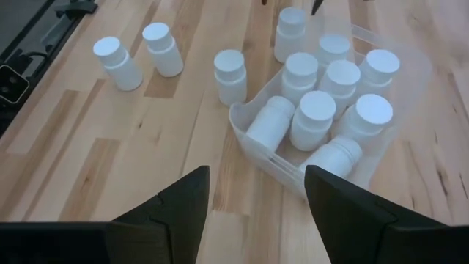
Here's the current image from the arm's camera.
Q1. What's the remaining forward stroke to the white cap located at <110, 50> (millimeters)?
A1. About 224 millimeters.

Q2. Please say if the white cap located at <110, 50> is on the left or right of the tool.
A2. Hmm, left.

